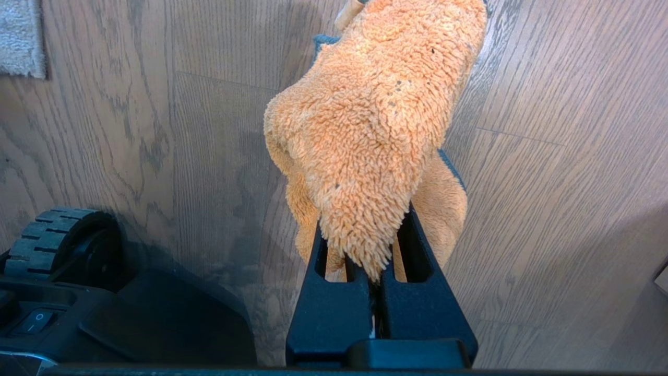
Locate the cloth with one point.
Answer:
(376,119)

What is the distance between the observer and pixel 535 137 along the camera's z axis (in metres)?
0.44

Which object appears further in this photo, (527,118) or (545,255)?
(545,255)

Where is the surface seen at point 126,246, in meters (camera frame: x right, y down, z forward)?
(-0.325, 0.094, 0.521)

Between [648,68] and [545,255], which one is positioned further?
[545,255]

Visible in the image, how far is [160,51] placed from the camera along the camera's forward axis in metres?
0.40

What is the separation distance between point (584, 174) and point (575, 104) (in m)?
0.10

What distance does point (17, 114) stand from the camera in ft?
1.43

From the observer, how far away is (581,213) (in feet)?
1.54

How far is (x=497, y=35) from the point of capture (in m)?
0.39

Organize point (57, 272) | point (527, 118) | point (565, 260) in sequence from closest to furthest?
point (57, 272)
point (527, 118)
point (565, 260)

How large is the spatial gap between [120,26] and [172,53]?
63 millimetres

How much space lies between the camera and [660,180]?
44.3cm

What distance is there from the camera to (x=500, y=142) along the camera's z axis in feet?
1.47

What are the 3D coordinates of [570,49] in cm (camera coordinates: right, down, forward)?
(28.9, -16.6, 39.9)

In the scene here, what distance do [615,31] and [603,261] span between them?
32.7 cm

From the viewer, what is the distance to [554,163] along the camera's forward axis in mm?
451

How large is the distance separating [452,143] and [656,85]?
25.4 cm
